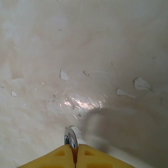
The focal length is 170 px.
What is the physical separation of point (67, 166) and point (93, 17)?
0.075 meters

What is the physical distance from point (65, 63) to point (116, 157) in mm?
67

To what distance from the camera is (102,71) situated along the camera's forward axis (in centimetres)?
9.5

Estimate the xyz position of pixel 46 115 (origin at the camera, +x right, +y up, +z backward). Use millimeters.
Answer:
(-28, -24, -122)

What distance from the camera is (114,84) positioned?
93mm

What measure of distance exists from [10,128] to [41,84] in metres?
0.062

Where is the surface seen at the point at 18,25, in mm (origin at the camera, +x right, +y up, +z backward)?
(-47, 42, -117)

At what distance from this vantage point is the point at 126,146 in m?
0.097

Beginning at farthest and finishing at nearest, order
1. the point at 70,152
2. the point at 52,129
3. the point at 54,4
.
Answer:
the point at 52,129
the point at 54,4
the point at 70,152

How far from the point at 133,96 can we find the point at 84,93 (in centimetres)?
3.0

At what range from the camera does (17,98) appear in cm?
13.4

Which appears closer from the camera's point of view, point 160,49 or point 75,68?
point 160,49

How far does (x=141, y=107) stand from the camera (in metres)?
0.089

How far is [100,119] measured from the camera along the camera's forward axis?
102 mm

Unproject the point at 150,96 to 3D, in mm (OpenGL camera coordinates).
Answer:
(34, -6, -86)

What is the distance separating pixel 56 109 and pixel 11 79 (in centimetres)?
4.8

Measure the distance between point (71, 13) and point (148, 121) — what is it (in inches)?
2.91

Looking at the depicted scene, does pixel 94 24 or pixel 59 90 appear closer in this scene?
pixel 94 24

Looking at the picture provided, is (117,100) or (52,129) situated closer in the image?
(117,100)

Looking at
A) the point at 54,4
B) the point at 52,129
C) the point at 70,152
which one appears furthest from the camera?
the point at 52,129

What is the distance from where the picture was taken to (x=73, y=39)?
9.9 cm

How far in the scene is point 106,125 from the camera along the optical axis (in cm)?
10.1

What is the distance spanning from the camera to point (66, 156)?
0.246 feet
